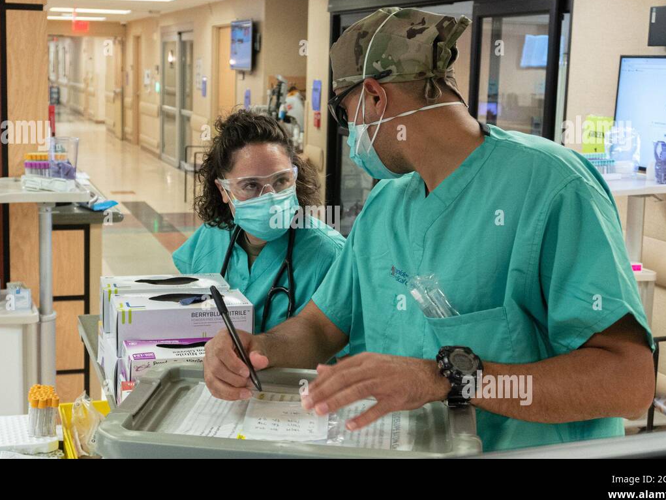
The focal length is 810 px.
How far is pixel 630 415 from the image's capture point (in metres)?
1.22

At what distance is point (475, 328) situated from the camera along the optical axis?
53.9 inches

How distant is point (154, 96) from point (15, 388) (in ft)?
45.5

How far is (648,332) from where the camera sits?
4.03ft

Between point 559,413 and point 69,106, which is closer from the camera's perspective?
point 559,413

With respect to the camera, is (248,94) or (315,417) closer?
(315,417)

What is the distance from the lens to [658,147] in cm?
434

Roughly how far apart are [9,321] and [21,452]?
5.95 feet

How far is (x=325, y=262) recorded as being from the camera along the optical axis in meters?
2.40

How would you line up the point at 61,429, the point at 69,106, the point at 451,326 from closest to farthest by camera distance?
the point at 451,326
the point at 61,429
the point at 69,106

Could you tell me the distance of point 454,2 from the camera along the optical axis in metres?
6.40

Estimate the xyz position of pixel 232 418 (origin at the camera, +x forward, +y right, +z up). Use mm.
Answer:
(1121, -140, -235)

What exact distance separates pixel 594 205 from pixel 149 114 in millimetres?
16873

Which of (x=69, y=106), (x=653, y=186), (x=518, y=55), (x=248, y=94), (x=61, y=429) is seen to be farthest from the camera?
(x=69, y=106)

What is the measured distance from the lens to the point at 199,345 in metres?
1.89

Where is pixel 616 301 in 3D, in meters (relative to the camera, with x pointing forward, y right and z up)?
(1.21, 0.42, -0.08)

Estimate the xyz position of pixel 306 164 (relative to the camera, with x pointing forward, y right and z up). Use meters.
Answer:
(2.75, -0.09, 0.29)

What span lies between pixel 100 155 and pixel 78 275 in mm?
12652

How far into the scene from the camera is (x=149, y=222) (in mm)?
9522

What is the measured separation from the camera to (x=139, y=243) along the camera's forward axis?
8387 mm

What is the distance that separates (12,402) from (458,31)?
299 centimetres

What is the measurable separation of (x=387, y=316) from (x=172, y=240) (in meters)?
7.21
